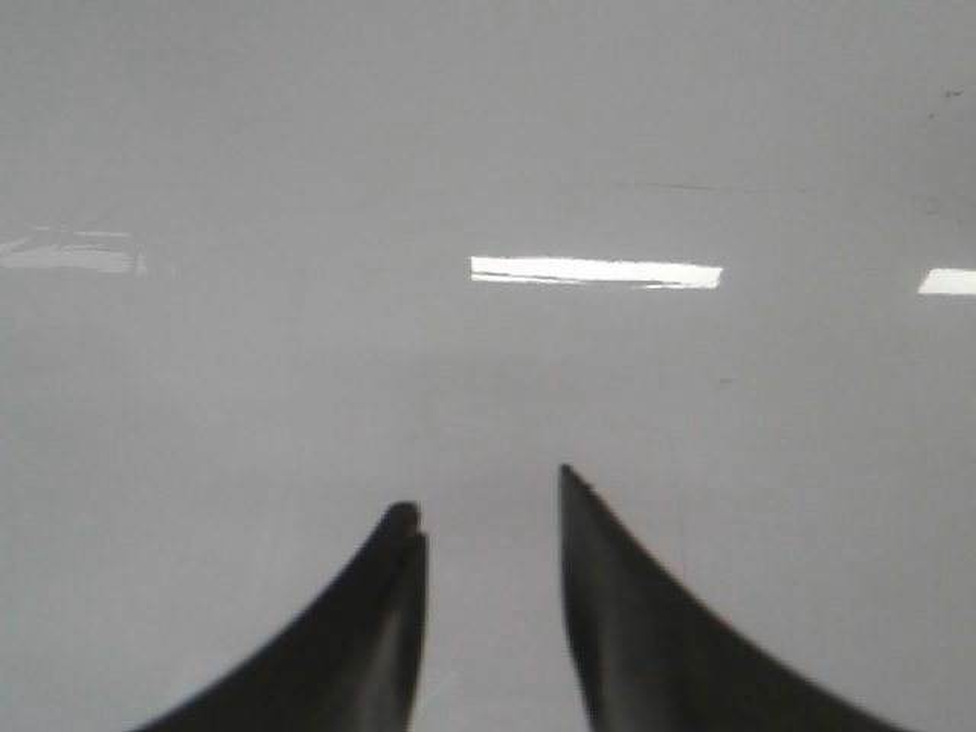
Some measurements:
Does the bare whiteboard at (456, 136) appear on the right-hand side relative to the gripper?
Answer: nope
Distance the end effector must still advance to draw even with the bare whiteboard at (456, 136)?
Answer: 30.9 centimeters
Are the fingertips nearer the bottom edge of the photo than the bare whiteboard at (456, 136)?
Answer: yep
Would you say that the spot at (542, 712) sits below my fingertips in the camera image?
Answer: yep
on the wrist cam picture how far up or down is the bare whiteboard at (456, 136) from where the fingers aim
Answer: 3.7 centimeters up
